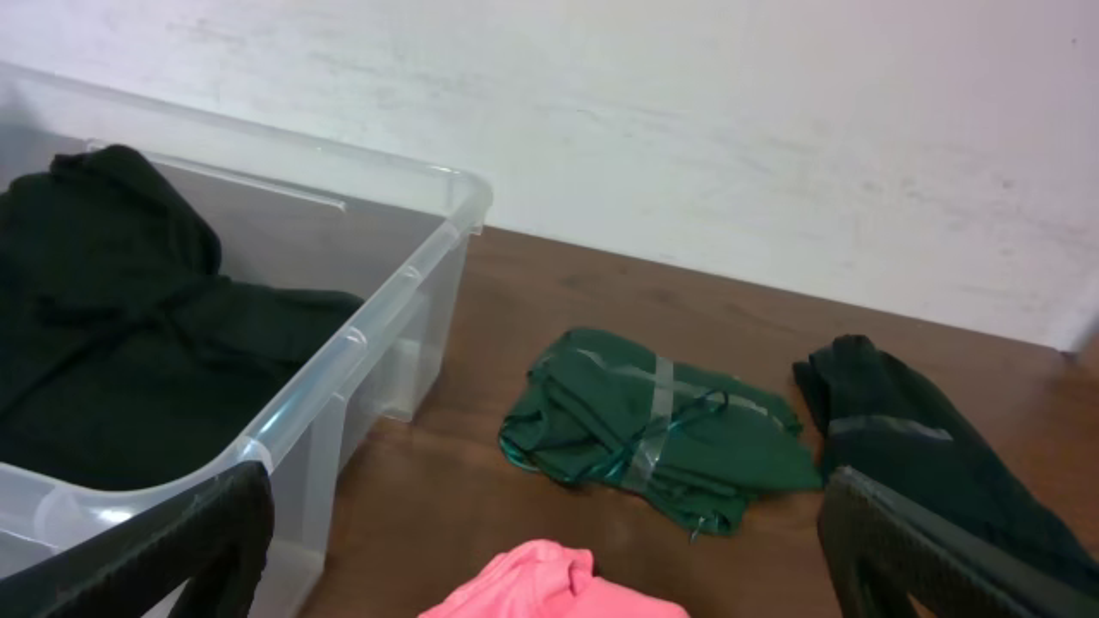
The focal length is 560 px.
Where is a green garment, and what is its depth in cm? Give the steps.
Pixel: (581, 423)
Edges: (527, 386), (806, 488)
Size in pixels = √((806 − 527)² + (488 − 386)²) = 297 px
True size ≈ 16.6 cm
Distance = focal length × true size ÷ size in pixels = 560 × 16.6 ÷ 297 = 31.3 cm
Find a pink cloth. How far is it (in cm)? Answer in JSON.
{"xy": [536, 582], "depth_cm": 23.2}
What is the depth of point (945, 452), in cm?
35.5
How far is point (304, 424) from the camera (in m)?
0.160
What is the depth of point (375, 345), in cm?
20.3
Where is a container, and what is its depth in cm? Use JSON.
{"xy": [333, 215], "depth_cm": 36.4}
